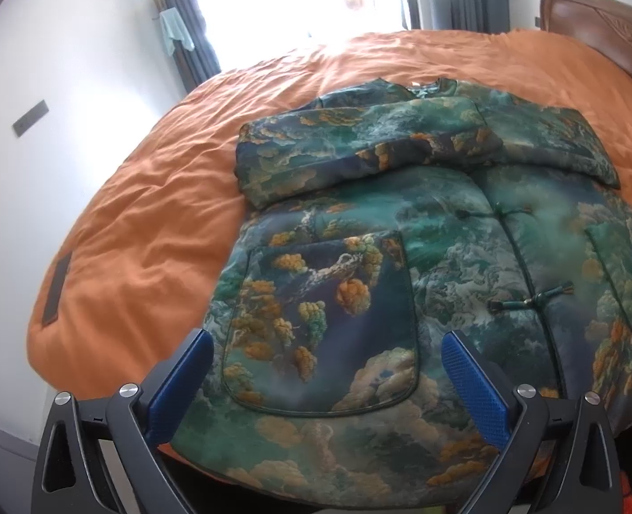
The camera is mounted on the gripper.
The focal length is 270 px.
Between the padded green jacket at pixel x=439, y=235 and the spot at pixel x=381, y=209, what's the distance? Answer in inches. Roughly 2.4 inches in a straight line.
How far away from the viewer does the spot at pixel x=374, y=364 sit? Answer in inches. It's roughly 6.4 inches from the lens.
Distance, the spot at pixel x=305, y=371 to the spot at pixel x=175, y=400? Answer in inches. 4.4 inches or so.
